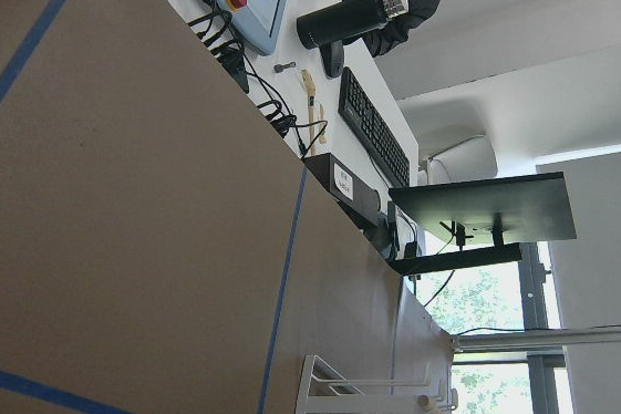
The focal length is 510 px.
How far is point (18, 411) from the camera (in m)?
0.347
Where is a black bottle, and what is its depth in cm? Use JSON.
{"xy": [351, 18], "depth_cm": 102.4}
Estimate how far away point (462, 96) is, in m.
2.333
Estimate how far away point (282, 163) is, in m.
0.720
